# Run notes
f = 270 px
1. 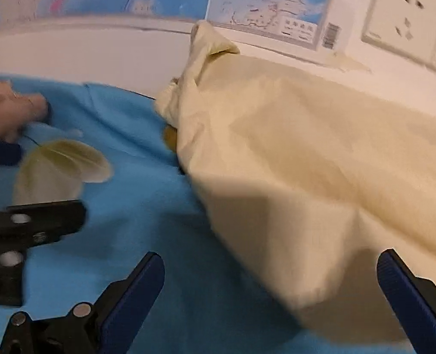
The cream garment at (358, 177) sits 122 mm from the camera.
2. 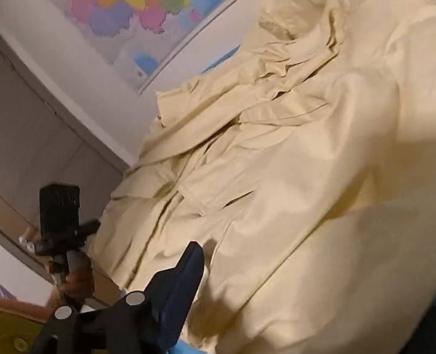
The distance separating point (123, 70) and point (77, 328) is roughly 990 mm.
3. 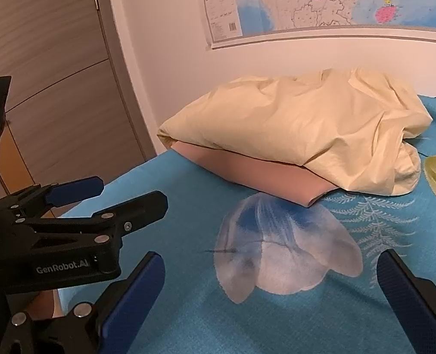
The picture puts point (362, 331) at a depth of 129 mm.
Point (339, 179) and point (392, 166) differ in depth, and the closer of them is point (392, 166).
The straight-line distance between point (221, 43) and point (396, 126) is 562 mm.
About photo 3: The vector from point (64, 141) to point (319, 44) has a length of 1150 mm.
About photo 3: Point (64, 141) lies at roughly 1105 mm from the camera.
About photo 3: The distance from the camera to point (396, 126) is 188 mm.
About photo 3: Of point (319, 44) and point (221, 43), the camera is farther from point (221, 43).
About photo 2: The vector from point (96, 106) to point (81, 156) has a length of 344 mm.
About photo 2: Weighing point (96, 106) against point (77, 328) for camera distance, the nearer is point (77, 328).
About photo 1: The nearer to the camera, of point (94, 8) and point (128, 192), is point (128, 192).
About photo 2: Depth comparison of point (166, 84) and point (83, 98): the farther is point (83, 98).
